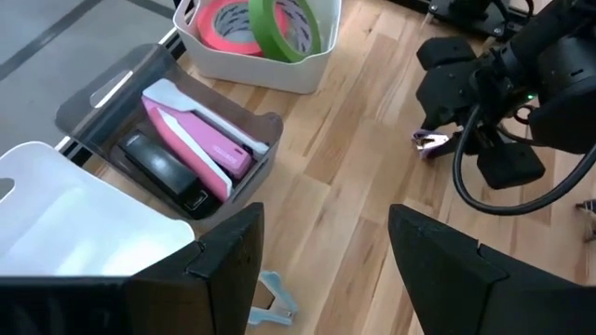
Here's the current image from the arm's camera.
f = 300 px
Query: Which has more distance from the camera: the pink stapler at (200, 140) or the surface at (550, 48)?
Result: The farther one is the pink stapler at (200, 140).
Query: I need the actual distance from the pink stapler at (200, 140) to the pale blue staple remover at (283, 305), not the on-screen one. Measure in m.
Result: Roughly 0.200 metres in a straight line.
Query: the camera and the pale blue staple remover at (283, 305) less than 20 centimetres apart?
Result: No.
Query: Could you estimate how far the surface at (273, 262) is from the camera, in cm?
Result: I'd say 32.7 centimetres.
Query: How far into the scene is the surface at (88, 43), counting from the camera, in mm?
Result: It's 1548 millimetres away.
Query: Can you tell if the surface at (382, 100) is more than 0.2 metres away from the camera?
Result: Yes.
